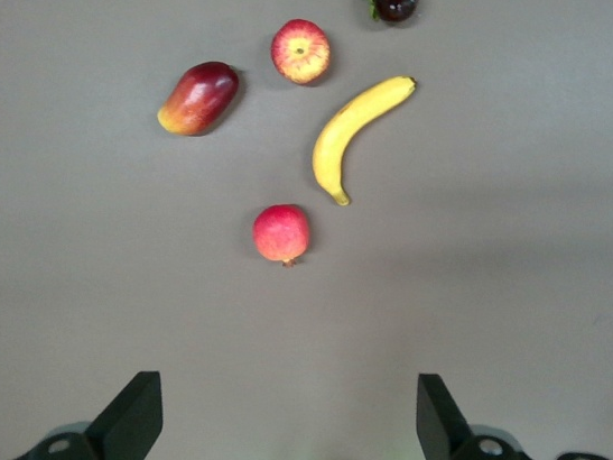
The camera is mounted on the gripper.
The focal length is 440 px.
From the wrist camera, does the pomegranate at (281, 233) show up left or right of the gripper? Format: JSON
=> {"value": "left"}
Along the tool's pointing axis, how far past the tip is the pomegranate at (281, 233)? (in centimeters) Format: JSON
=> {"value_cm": 41.4}
